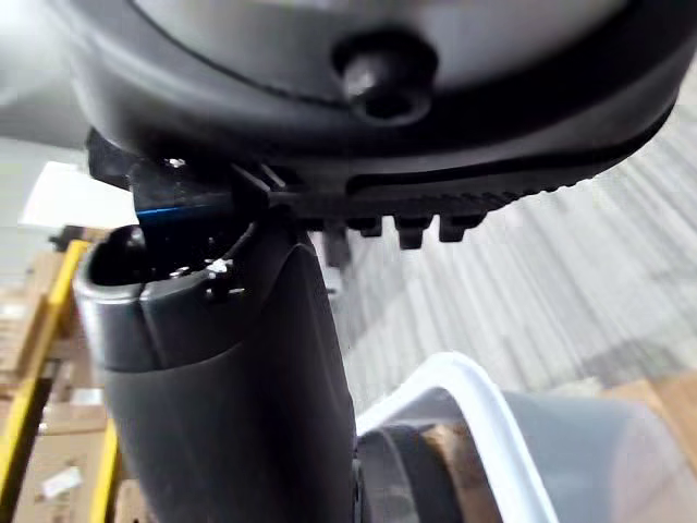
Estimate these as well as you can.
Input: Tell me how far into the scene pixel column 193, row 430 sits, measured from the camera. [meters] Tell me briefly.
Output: Pixel column 193, row 430 sits about 0.054 metres away.
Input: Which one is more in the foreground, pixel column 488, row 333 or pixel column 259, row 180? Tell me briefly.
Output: Pixel column 259, row 180 is the nearer one.
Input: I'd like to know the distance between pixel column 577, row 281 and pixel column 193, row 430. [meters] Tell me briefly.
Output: approx 0.797 metres
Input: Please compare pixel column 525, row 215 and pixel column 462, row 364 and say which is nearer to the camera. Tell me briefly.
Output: Should be pixel column 462, row 364.
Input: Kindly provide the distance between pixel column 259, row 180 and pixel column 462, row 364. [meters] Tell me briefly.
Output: About 0.226 metres apart.
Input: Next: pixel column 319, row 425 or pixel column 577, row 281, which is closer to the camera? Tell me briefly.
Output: That would be pixel column 319, row 425.
